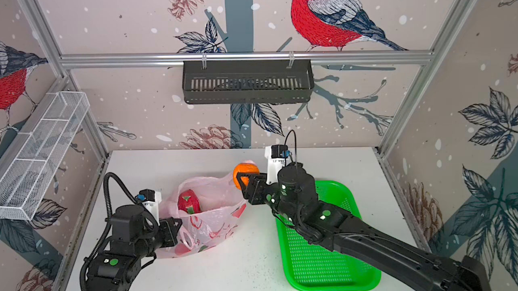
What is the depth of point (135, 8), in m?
0.88
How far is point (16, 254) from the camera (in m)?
0.79
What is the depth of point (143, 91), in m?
1.08
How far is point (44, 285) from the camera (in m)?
0.89
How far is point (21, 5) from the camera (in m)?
0.82
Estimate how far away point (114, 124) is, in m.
1.20
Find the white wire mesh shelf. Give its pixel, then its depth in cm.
(22, 187), 72.9 cm
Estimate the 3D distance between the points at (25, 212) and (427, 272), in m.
0.78
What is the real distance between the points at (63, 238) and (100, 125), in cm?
46.4
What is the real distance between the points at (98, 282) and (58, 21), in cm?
81.2
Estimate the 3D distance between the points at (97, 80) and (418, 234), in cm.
126.8
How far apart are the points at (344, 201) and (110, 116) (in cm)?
93.6
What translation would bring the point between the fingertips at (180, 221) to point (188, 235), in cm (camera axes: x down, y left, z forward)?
4.1, -2.0, 0.6
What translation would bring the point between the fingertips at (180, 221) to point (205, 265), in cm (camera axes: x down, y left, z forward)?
15.4, -5.8, 11.4
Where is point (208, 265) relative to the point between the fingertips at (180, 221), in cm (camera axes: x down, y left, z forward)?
15.6, -6.9, 11.8
